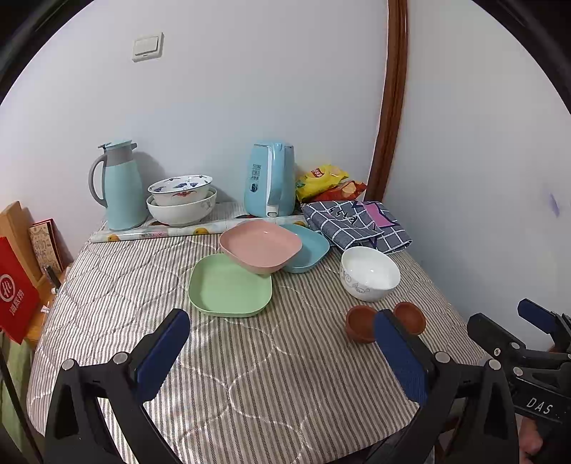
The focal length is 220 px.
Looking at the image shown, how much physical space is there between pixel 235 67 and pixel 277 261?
551 millimetres

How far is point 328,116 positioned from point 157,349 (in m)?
0.743

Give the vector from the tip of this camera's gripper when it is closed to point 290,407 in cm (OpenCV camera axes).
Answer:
(1.1, 16.9, 9.6)

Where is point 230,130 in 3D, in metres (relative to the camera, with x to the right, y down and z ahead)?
(-0.150, -0.345, 0.563)

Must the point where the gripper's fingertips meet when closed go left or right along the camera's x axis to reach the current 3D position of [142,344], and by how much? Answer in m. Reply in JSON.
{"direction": "left", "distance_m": 0.057}

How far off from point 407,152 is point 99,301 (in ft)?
3.099

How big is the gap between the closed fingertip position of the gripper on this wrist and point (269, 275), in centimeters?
25.6

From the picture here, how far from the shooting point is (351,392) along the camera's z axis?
9.72 inches

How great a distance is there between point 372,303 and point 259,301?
0.703ft

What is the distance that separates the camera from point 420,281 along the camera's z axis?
0.448 m

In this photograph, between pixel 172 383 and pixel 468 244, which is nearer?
pixel 172 383

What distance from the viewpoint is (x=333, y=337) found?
0.320m

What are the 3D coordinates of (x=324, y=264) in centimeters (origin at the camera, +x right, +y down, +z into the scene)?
(9.2, 3.6, 46.8)

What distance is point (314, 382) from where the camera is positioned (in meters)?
0.259

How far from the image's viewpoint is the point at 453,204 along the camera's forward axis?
47.3 cm

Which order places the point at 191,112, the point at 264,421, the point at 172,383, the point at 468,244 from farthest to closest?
1. the point at 191,112
2. the point at 468,244
3. the point at 172,383
4. the point at 264,421

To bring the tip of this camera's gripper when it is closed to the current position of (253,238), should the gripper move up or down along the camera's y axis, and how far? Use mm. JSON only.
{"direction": "up", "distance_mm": 56}

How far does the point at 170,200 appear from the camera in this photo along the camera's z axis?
0.460 meters

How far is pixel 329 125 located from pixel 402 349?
0.721 metres

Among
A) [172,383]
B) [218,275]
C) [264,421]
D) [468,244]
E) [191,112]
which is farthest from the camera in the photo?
[191,112]

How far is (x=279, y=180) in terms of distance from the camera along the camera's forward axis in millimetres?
478

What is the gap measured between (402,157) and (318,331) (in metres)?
0.657

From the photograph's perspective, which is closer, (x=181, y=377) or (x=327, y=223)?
(x=181, y=377)

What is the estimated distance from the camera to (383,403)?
0.228m

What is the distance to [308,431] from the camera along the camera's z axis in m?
0.199

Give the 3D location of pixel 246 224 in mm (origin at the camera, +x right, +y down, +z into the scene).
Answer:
(-75, -50, 462)

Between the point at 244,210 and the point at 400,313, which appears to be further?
the point at 244,210
